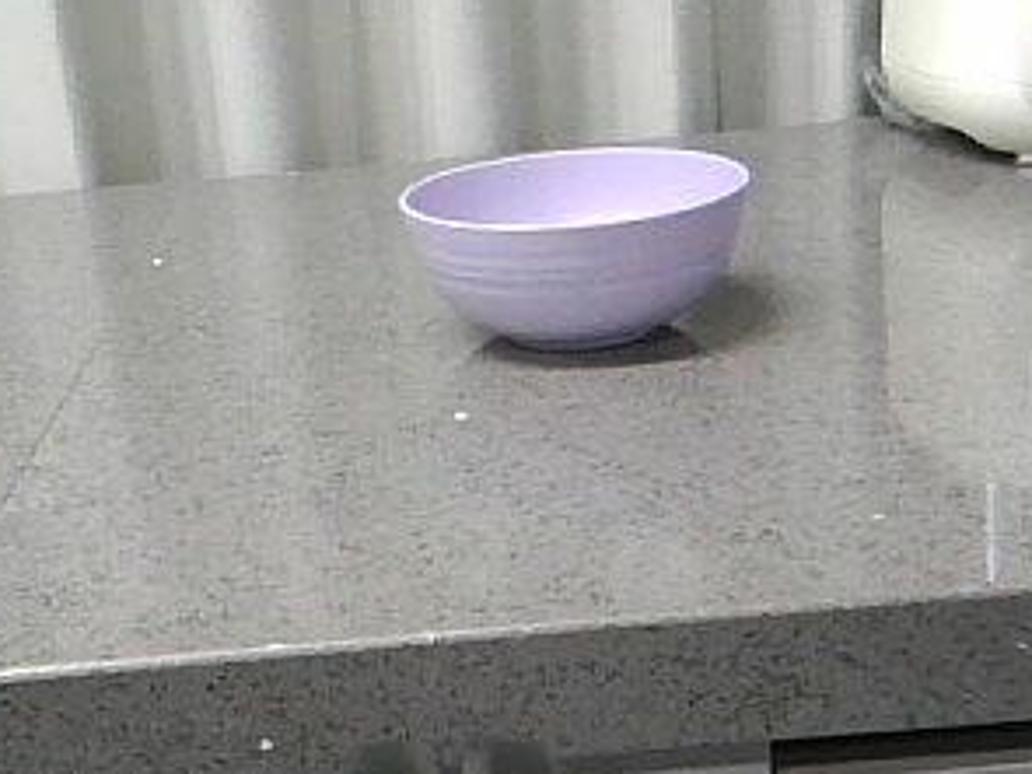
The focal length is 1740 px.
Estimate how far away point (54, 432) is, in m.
0.630
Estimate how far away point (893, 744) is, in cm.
48.5
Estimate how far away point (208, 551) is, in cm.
51.8
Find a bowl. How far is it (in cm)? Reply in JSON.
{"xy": [561, 246], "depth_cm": 61.5}
